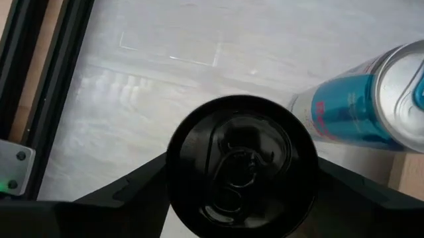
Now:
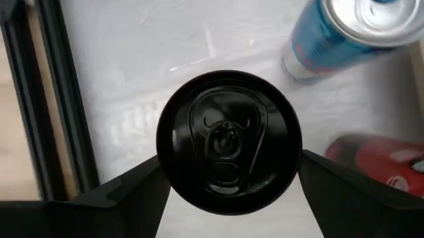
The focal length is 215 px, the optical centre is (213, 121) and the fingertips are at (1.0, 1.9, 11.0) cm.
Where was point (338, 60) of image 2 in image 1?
[351, 134]
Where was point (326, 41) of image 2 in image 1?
[355, 113]
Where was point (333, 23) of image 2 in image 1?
[375, 105]
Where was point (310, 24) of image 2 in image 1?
[348, 92]
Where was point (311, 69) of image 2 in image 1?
[317, 128]
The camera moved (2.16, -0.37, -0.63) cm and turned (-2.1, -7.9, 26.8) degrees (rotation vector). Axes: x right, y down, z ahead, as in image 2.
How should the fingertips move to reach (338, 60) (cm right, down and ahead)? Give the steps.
Same point in image 1: (351, 134)
Lens distortion: small
With the camera's turn undone = (351, 134) rotated by (2.1, 7.9, -26.8) degrees = (385, 49)
Parallax in x = 385 - 338 = 47 px
Pixels from centre = 385 - 213 = 172 px
Depth = (focal length * move right - pixels from centre * move ahead) / parallax = (215 * 2.16 - 172 * (-0.63)) / 47 = (464.4 - (-108.36)) / 47 = 572.76 / 47 = 12.2 cm
Right of the camera = (x - centre x) * depth / focal length = (338 - 213) * 12.2 / 215 = 7.1 cm
Down from the camera = (y - centre y) * depth / focal length = (60 - 121) * 12.2 / 215 = -3.5 cm
From the fingertips = (right, down, depth) - fingertips = (7.1, -3.5, 12.2) - (1.0, 1.9, 11.0) = (6.1, -5.4, 1.2) cm
If I closed now, would that point be between the fingertips? no
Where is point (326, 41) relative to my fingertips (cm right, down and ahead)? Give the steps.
Same point in image 1: (355, 113)
Lens distortion: small
With the camera's turn undone = (355, 113) rotated by (2.1, 7.9, -26.8) degrees = (379, 26)
Parallax in x = 379 - 326 = 53 px
Pixels from centre = 379 - 213 = 166 px
Depth = (focal length * move right - pixels from centre * move ahead) / parallax = (215 * 2.16 - 166 * (-0.63)) / 53 = (464.4 - (-104.58)) / 53 = 568.98 / 53 = 10.7 cm
Right of the camera = (x - centre x) * depth / focal length = (326 - 213) * 10.7 / 215 = 5.6 cm
Down from the camera = (y - centre y) * depth / focal length = (41 - 121) * 10.7 / 215 = -4.0 cm
From the fingertips = (right, down, depth) - fingertips = (5.6, -4.0, 10.7) - (1.0, 1.9, 11.0) = (4.6, -5.9, -0.3) cm
If I closed now, would that point be between the fingertips? no
